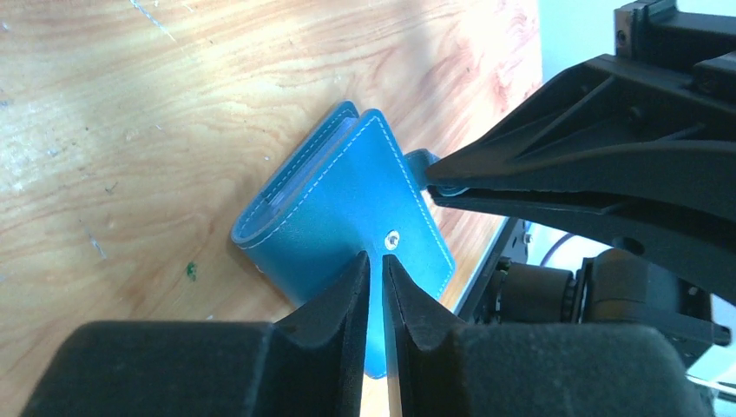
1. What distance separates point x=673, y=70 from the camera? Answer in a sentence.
I'd say 12.3 centimeters.
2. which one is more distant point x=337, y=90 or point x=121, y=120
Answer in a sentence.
My answer is point x=337, y=90.
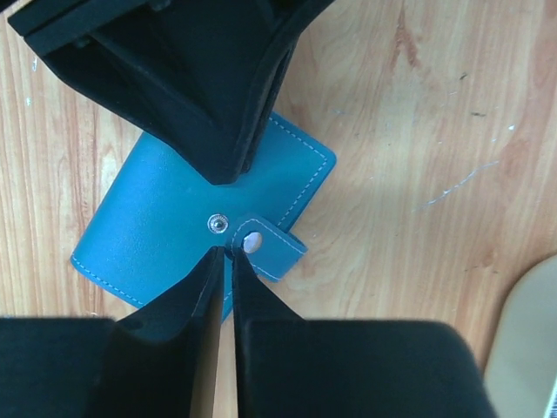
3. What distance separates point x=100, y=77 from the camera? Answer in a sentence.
I'd say 10.2 centimeters.
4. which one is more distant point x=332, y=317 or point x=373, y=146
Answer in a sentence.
My answer is point x=332, y=317.
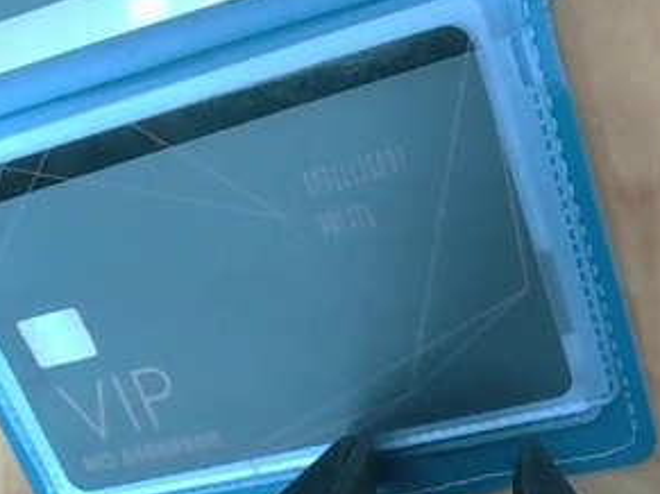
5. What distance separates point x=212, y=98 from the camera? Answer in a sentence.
I'd say 13.5 centimeters.
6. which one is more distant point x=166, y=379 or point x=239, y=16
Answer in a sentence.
My answer is point x=166, y=379.
